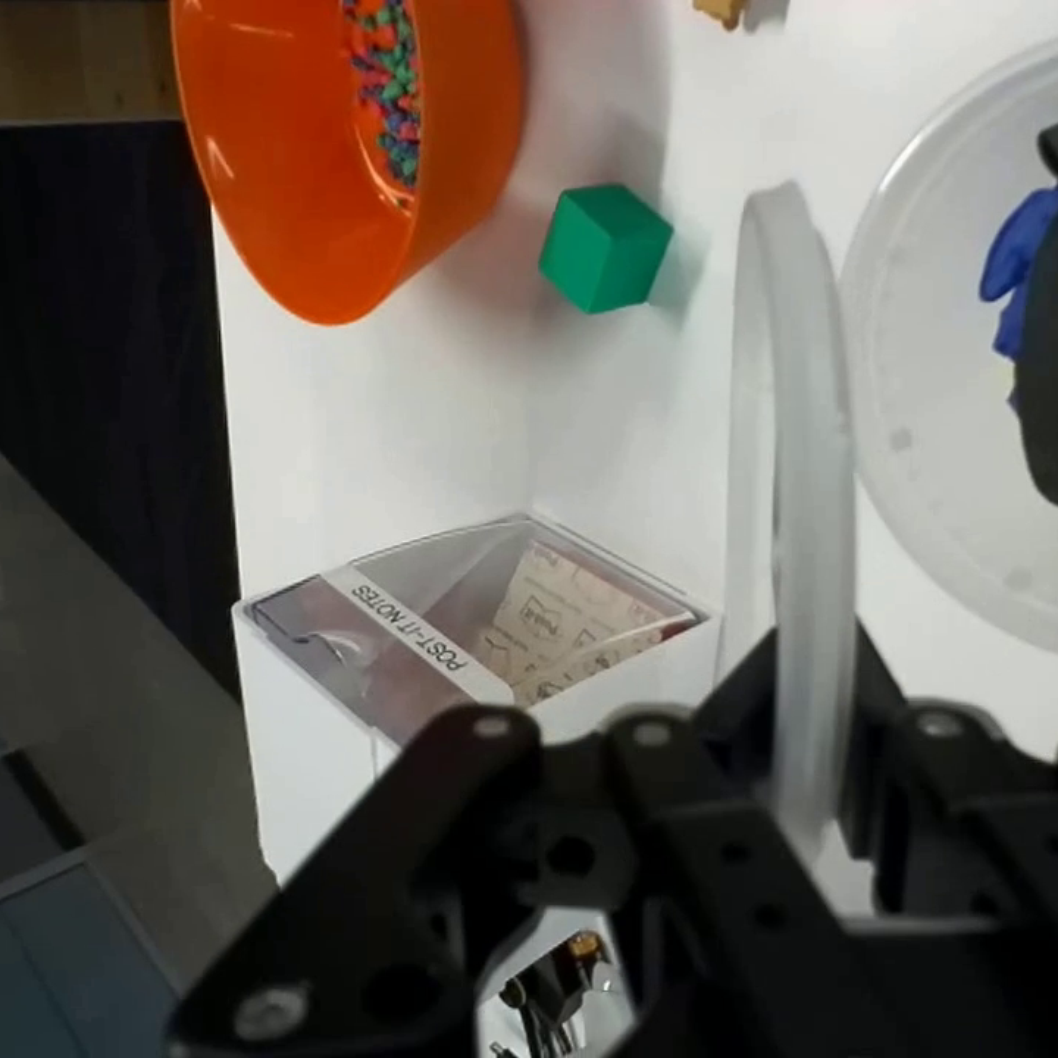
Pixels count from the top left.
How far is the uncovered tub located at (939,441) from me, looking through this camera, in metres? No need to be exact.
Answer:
0.24 metres
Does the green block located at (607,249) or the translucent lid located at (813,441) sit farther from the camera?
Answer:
the green block
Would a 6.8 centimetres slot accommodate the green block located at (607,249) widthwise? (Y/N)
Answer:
Y
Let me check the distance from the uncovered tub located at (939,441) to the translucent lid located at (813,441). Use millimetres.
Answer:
115 millimetres
